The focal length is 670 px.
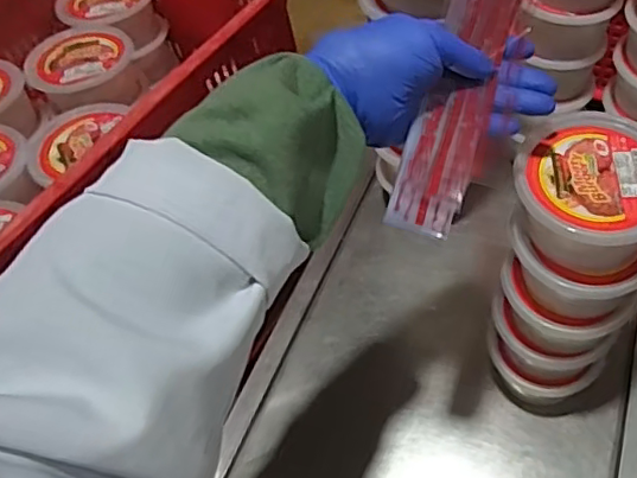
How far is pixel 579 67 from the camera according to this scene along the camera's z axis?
0.69 metres

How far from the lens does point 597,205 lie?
433 mm

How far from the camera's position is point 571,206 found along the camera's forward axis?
43.6cm

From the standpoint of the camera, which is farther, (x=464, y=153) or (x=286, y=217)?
(x=464, y=153)

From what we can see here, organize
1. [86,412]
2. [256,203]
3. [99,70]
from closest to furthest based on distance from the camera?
1. [86,412]
2. [256,203]
3. [99,70]

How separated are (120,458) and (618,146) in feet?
1.21

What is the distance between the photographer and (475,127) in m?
0.42

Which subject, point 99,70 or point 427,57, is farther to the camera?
point 99,70

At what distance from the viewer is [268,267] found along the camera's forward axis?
364 mm

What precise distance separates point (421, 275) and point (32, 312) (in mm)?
520

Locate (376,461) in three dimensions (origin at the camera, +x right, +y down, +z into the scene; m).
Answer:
(0.061, 0.212, 0.662)

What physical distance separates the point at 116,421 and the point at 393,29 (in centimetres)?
24.8

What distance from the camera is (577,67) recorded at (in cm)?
69.2

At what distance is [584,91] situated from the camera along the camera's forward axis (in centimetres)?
74.1

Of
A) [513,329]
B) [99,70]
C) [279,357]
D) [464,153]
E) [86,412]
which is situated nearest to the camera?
[86,412]

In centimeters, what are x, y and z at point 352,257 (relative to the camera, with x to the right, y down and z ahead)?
(4.5, 2.2, 80.3)

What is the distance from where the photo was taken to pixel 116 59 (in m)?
0.85

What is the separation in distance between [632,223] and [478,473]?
0.33 meters

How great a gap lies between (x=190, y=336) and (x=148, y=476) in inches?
2.28

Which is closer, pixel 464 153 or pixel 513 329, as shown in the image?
pixel 464 153

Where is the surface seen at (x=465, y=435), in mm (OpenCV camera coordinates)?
(149, 196, 666)

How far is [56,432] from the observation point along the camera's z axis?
0.946 ft

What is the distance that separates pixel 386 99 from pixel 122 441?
0.22m
